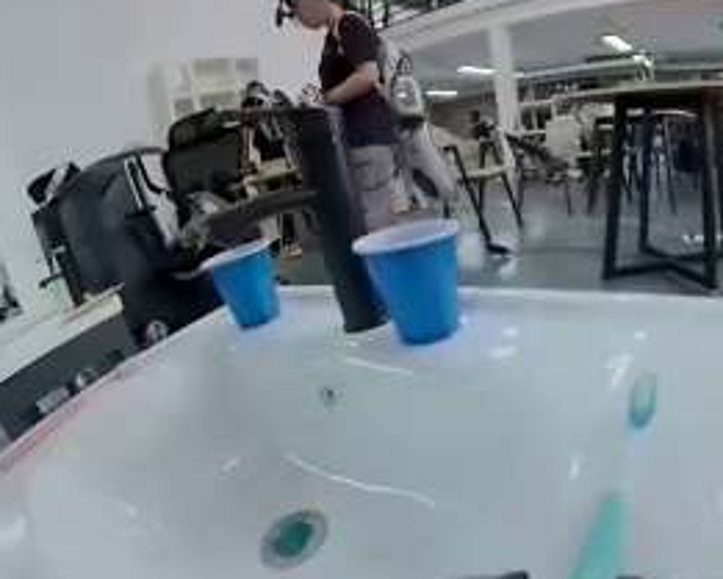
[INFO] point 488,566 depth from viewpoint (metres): 0.124
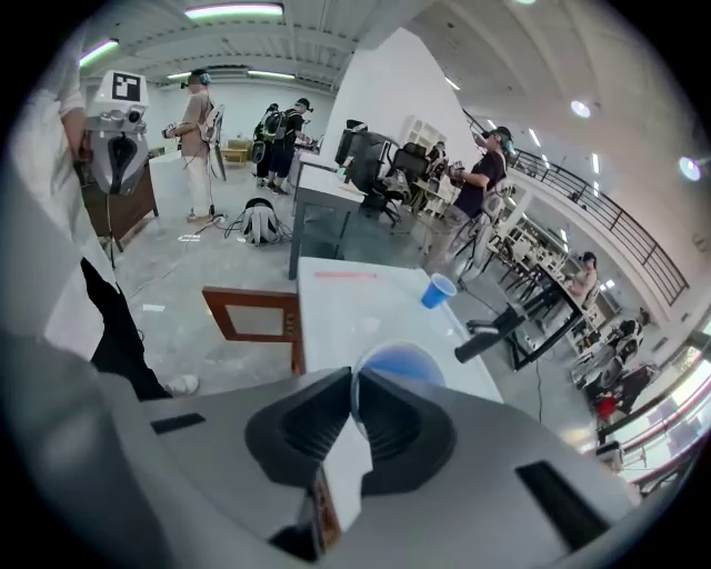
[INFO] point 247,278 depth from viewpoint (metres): 1.195
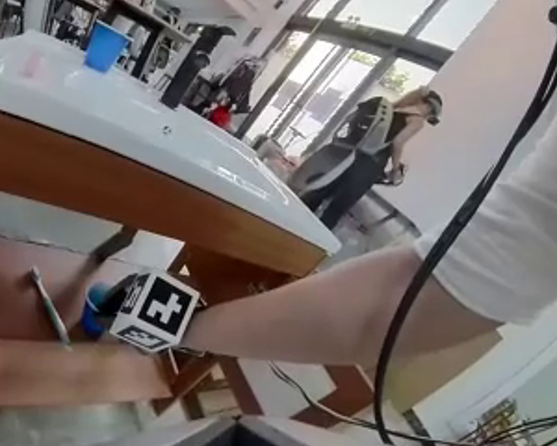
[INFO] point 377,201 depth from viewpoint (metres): 2.364
